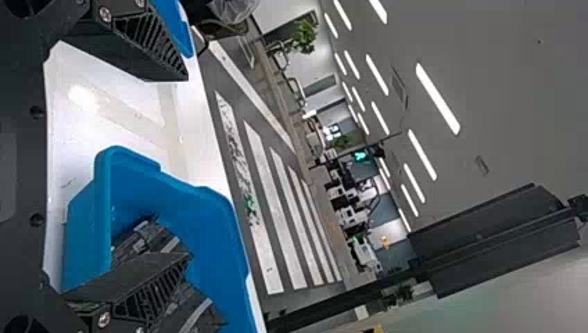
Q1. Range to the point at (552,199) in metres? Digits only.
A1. 1.44

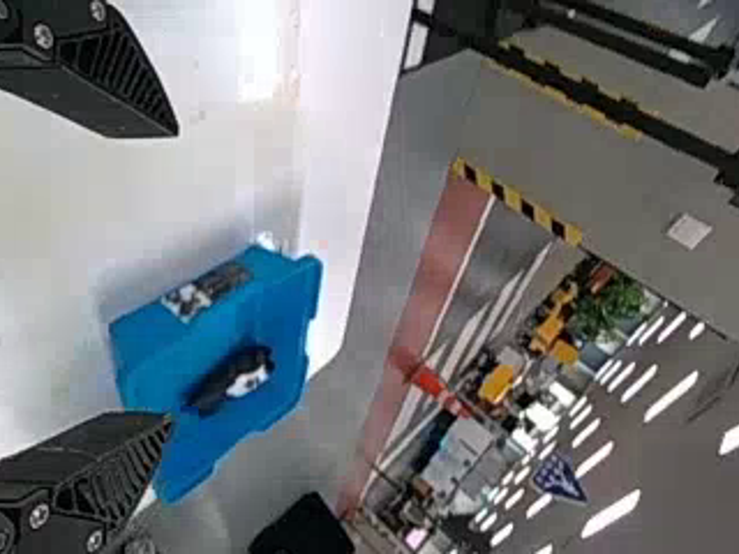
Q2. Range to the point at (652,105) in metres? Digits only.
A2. 2.14

